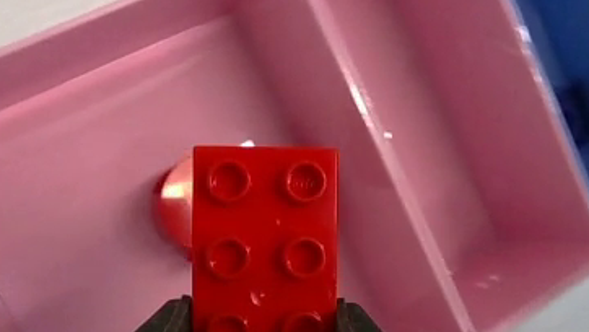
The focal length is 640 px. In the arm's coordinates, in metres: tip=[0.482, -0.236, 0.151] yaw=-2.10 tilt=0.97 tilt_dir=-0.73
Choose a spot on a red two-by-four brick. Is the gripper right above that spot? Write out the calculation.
Red two-by-four brick: at (264, 236)
Going straight down, the gripper lands at: (265, 314)
Offset right in the image ~ -0.003 m
Offset up in the image ~ 0.018 m
Image right, in the arm's axes = (cos(yaw), sin(yaw)) = (cos(-2.10), sin(-2.10)) = (-0.505, -0.863)
Image up, in the arm's axes = (-sin(yaw), cos(yaw)) = (0.863, -0.505)
Move = offset right * image right + offset up * image up = -0.003 * (-0.505, -0.863) + 0.018 * (0.863, -0.505) = (0.017, -0.007) m
New position = tip + move = (0.482, -0.236) + (0.017, -0.007) = (0.499, -0.243) m
Distance to move = sqrt(0.017**2 + (-0.007)**2) = 0.018 m
Lined up (within 0.02 m)? 0.018 < 0.02, so yes
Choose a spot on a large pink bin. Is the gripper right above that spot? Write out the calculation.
Large pink bin: at (30, 155)
Going straight down, the gripper lands at: (265, 314)
Offset right in the image ~ -0.065 m
Offset up in the image ~ 0.059 m
Image right, in the arm's axes = (cos(yaw), sin(yaw)) = (cos(-2.10), sin(-2.10)) = (-0.505, -0.863)
Image up, in the arm's axes = (-sin(yaw), cos(yaw)) = (0.863, -0.505)
Move = offset right * image right + offset up * image up = -0.065 * (-0.505, -0.863) + 0.059 * (0.863, -0.505) = (0.084, 0.026) m
New position = tip + move = (0.482, -0.236) + (0.084, 0.026) = (0.566, -0.210) m
Distance to move = sqrt(0.084**2 + 0.026**2) = 0.088 m
Lined up (within 0.02 m)? 0.088 >= 0.02, so no
